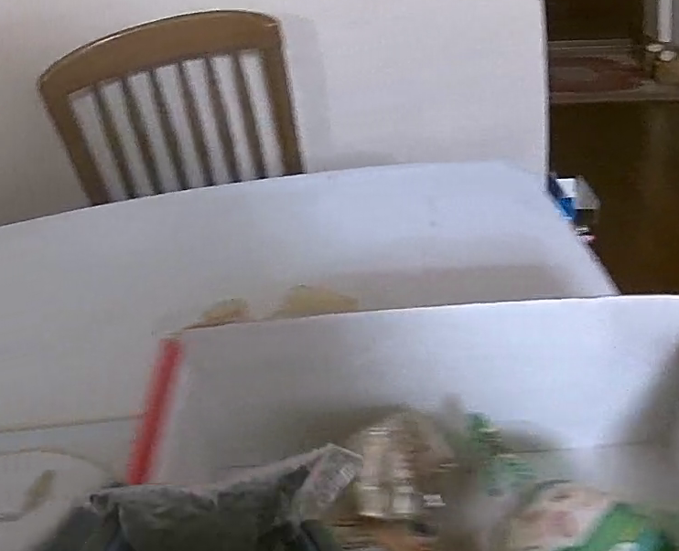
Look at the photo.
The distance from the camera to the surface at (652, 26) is 2.69m.
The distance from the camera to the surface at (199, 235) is 0.61m.
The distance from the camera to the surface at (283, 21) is 1.23m.
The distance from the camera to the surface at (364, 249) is 0.56m.
